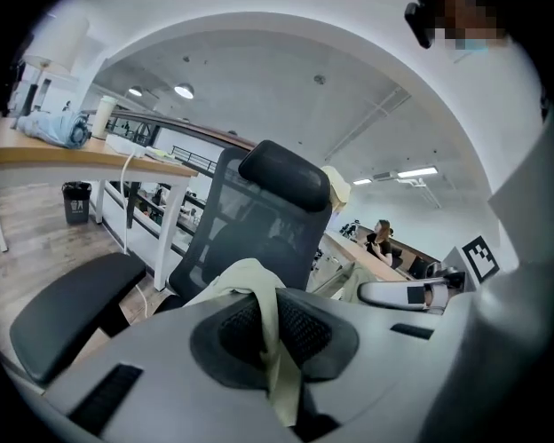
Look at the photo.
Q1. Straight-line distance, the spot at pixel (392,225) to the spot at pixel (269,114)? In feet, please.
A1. ~19.1 feet

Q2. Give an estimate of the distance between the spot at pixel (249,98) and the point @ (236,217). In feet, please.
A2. ~16.0 feet

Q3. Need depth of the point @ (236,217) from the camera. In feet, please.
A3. ~1.4 feet

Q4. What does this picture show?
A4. A wide-angle view from a gripper shows a black mesh office chair with a pale cloth in front of it, in a bright office.

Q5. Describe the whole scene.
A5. A black office chair with a headrest stands in the middle of a bright room, and a pale green cloth hangs at the gripper in the foreground. On the left is a wooden-topped desk with a bundle of blue material on it and a dark bin on the floor nearby. In the background on the right, a person sits by a long desk under ceiling lights.

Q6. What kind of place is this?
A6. An indoor office

